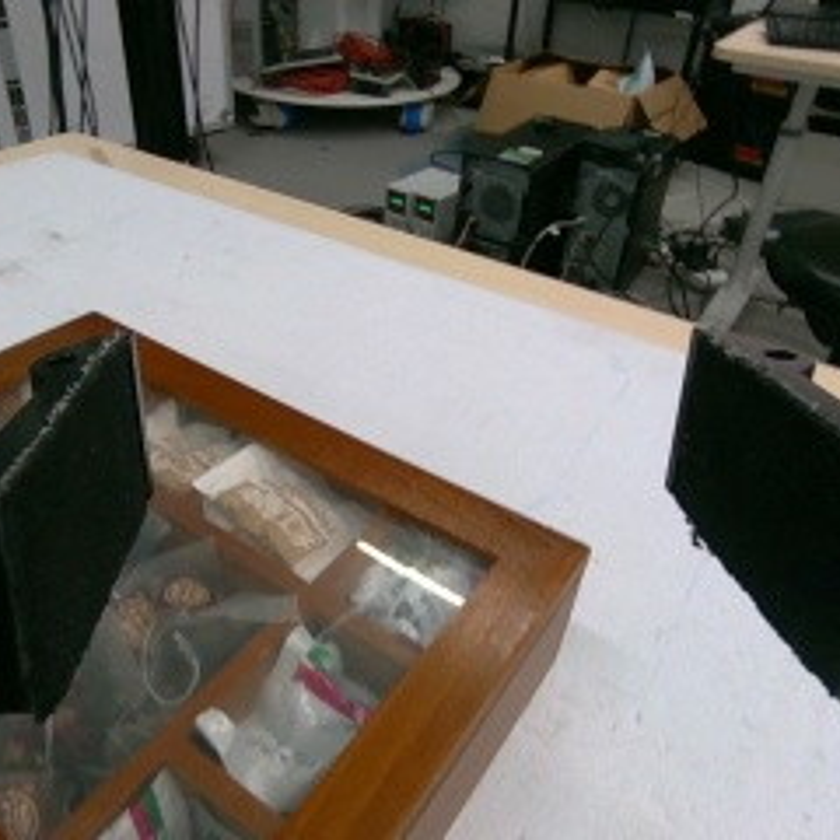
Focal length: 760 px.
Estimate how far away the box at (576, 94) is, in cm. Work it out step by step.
Physical span ≈ 64.2 cm
Endpoints: (489, 91), (692, 98)
Span in pixels = √((692 - 489)² + (98 - 91)²) = 203 px
Distance = focal length × physical span / span in pixels = 760 × 64.2 / 203 = 240.4 cm
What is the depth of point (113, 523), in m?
0.096
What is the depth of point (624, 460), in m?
0.385
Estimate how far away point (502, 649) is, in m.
0.225
